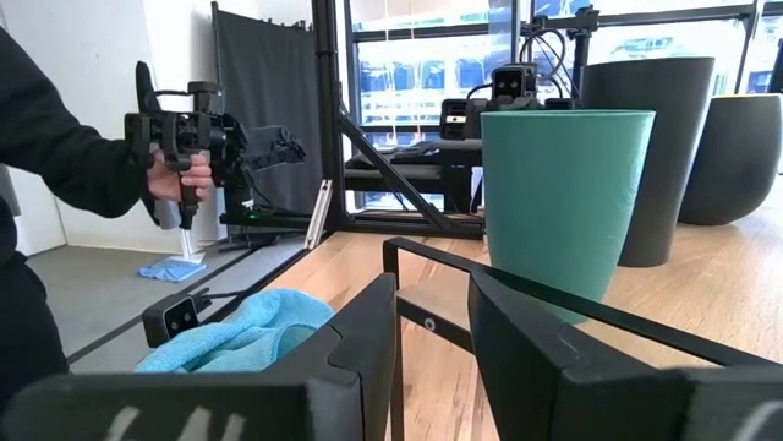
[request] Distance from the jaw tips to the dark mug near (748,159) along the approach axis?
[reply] Something like 8.3 inches.
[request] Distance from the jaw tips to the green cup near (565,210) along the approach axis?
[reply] Something like 2.6 inches.
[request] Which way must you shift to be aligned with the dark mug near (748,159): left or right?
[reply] I'd say right.
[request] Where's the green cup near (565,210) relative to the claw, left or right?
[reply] For the green cup near (565,210), it's right.
